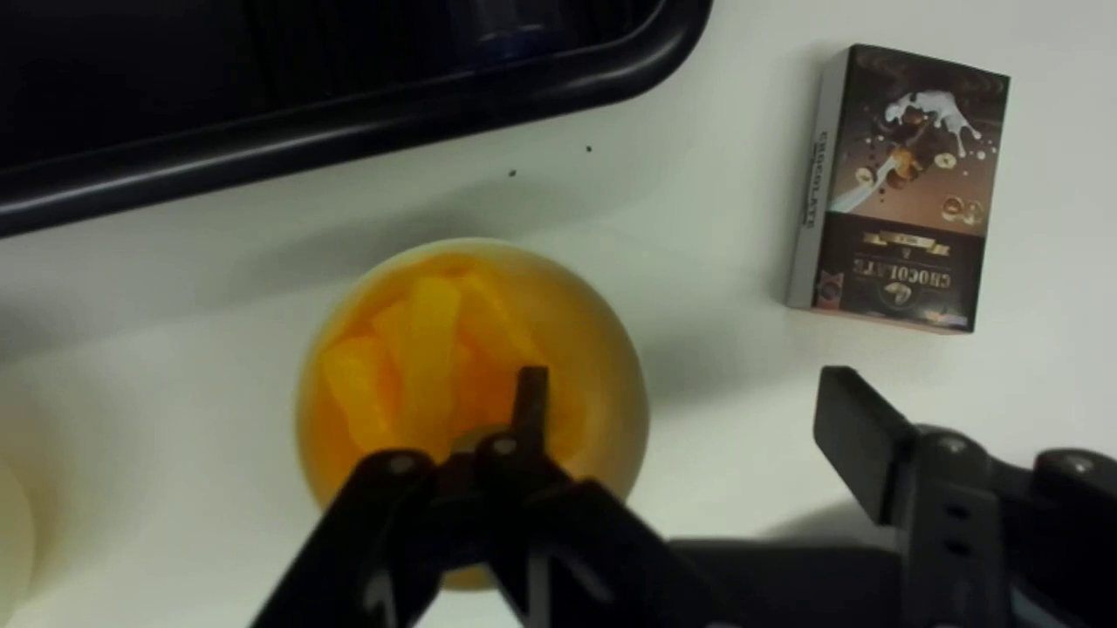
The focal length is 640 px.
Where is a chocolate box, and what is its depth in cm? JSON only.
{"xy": [907, 192], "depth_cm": 18.5}
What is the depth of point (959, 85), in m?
0.186
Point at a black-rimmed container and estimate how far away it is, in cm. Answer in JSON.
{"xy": [489, 114], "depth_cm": 15.7}
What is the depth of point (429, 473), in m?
0.113
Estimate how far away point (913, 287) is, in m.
0.185
